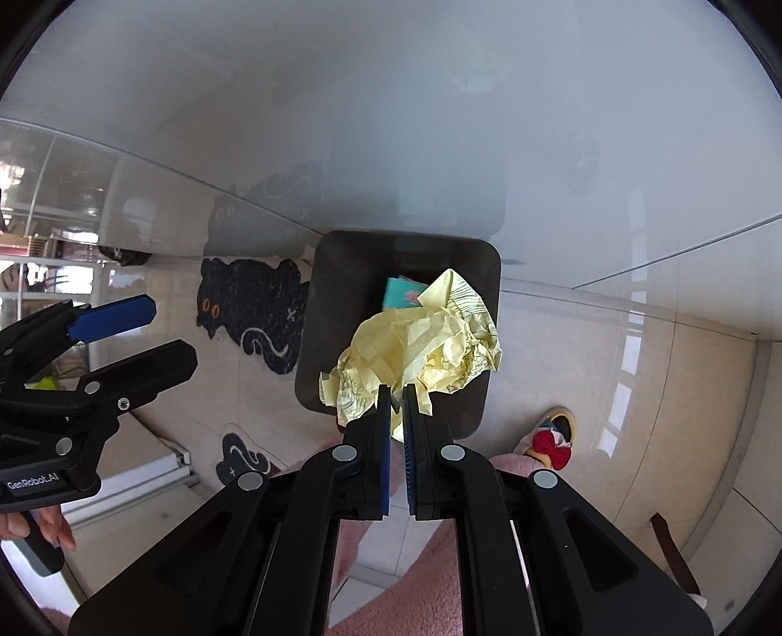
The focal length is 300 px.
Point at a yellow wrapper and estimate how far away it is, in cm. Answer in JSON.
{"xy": [438, 345], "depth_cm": 12.3}
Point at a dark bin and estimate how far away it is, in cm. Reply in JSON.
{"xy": [354, 263], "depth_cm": 34.0}
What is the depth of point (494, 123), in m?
0.096
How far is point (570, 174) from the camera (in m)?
0.120
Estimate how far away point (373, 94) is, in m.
0.089
